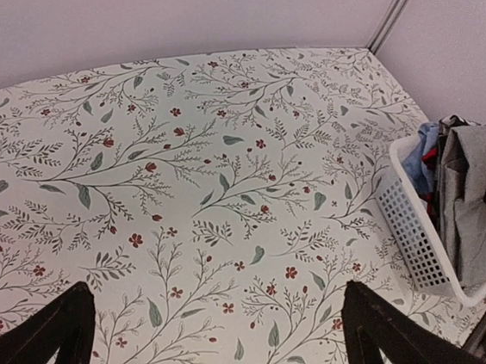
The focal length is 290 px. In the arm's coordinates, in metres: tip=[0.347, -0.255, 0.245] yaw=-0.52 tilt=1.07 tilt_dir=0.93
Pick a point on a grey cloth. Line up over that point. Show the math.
Grey cloth: pixel (468, 196)
Where the gripper would land: (175, 322)
Gap right in the picture ~ 0.355 m
Gap up in the picture ~ 0.106 m
Picture right, in the arm's axes = (cos(yaw), sin(yaw)) = (cos(-0.52), sin(-0.52)) = (0.868, -0.497)
Picture up, in the arm's axes = (-sin(yaw), cos(yaw)) = (0.497, 0.868)
Move = gap right * picture right + gap up * picture up = 0.355 * (0.868, -0.497) + 0.106 * (0.497, 0.868) = (0.361, -0.084) m
Goal = tip + move = (0.347, -0.255) + (0.361, -0.084) = (0.708, -0.339) m
Distance to move = sqrt(0.361**2 + (-0.084)**2) = 0.371 m
Already lined up (within 0.02 m)? 0.371 >= 0.02, so no
